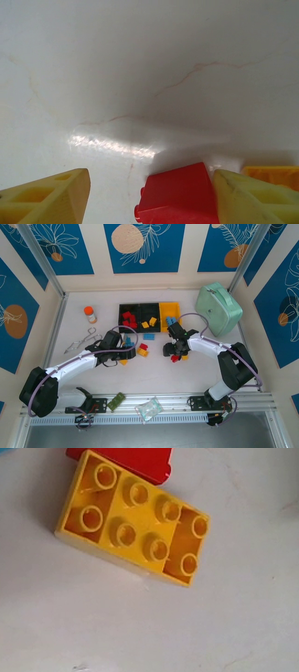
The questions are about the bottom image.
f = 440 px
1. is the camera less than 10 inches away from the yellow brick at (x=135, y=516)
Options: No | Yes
Yes
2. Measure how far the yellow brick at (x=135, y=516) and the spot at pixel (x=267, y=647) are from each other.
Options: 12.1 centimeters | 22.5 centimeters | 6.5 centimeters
12.1 centimeters
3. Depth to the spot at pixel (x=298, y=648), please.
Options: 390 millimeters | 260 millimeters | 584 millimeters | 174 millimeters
260 millimeters
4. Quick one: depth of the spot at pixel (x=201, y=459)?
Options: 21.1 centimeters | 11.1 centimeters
21.1 centimeters
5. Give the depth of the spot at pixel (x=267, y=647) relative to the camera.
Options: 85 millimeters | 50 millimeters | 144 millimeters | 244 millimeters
244 millimeters
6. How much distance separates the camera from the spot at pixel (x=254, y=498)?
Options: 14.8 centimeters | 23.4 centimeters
23.4 centimeters
